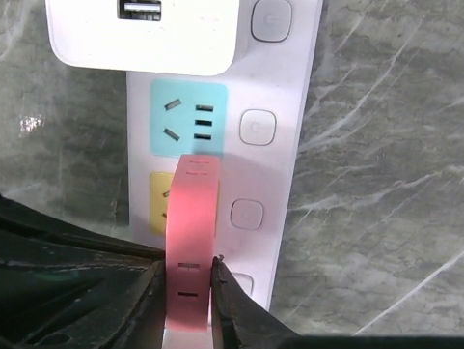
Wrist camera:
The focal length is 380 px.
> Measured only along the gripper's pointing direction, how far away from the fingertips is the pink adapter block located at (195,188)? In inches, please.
0.5 inches
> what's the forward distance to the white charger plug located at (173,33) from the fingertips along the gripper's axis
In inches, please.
0.9 inches
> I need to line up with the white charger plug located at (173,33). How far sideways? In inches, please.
0.1 inches left
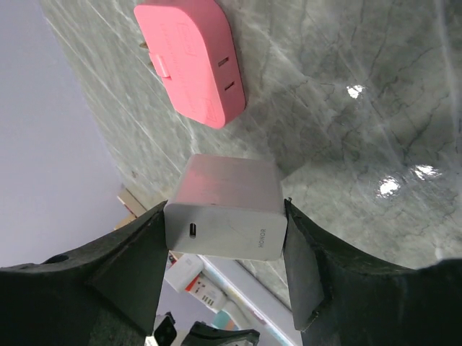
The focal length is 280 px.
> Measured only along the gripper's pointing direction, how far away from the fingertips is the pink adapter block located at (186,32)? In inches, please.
1.6 inches
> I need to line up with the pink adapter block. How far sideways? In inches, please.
0.6 inches left
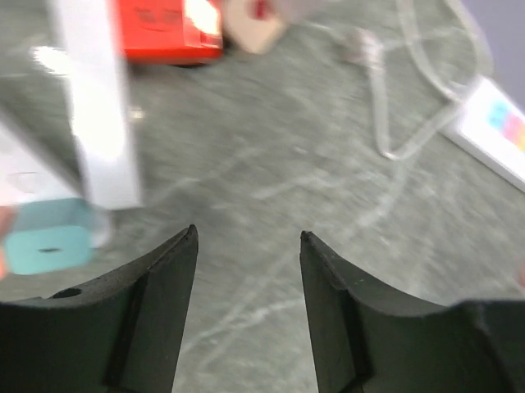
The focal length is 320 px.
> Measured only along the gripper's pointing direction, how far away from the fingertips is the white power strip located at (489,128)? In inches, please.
10.0 inches
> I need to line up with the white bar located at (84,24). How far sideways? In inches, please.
3.7 inches left
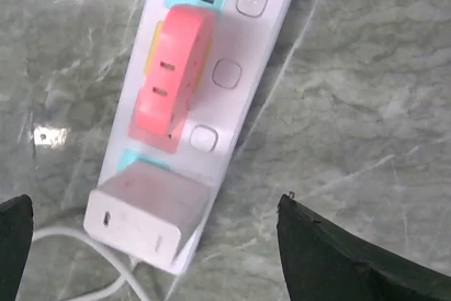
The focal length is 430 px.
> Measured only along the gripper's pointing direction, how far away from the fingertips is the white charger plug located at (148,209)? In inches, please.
1.7 inches
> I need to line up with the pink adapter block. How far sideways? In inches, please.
0.1 inches right
